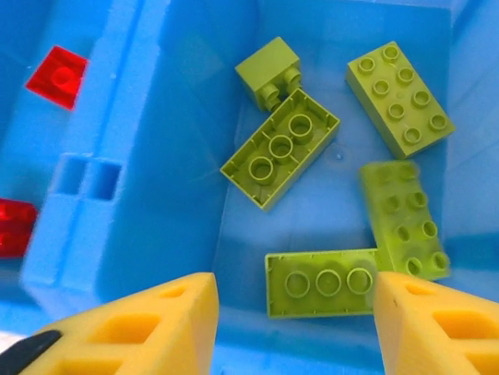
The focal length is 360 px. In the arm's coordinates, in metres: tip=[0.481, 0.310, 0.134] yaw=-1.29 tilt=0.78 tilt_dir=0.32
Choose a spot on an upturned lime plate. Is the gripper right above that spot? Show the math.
Upturned lime plate: pixel (323, 283)
Spot straight below the gripper: (301, 283)
Gap right in the picture ≈ 0.012 m
Gap up in the picture ≈ 0.001 m
Picture right, in the arm's axes = (cos(yaw), sin(yaw)) = (cos(-1.29), sin(-1.29)) = (0.277, -0.961)
Picture up, in the arm's axes = (-sin(yaw), cos(yaw)) = (0.961, 0.277)
Move = gap right · picture right + gap up · picture up = 0.012 · (0.277, -0.961) + 0.001 · (0.961, 0.277) = (0.004, -0.011) m
New position = tip + move = (0.481, 0.310) + (0.004, -0.011) = (0.485, 0.299) m
Length of the move = √(0.004² + (-0.011)²) = 0.012 m
Lined up (within 0.02 m)? 0.012 < 0.02, so yes
